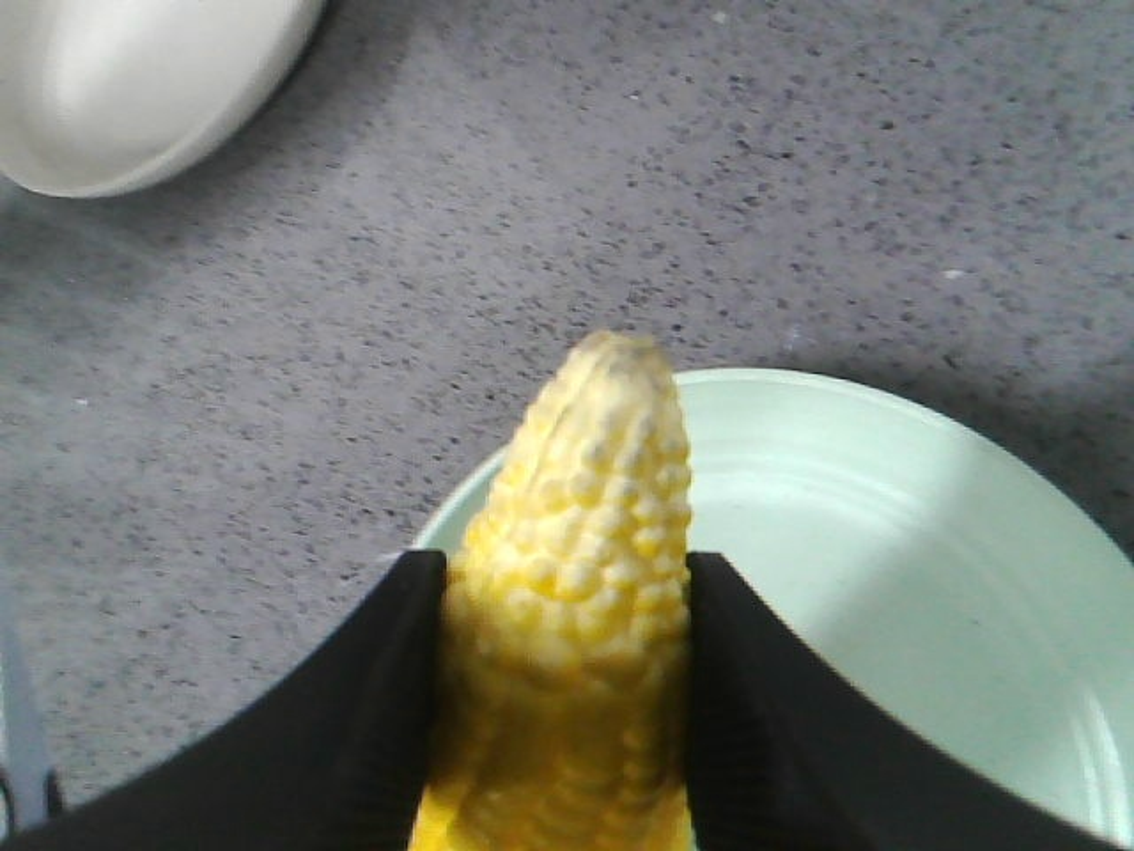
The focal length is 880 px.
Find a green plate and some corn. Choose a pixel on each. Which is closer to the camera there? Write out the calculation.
Green plate: at (959, 589), depth ≈ 18.3 cm
Corn: at (564, 610), depth ≈ 9.9 cm
Compare the depths: 9.9 < 18.3
Answer: corn
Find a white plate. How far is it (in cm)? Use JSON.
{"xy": [119, 89], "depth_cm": 34.3}
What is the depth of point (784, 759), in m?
0.072
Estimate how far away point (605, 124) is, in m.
0.258
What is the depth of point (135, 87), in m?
0.339
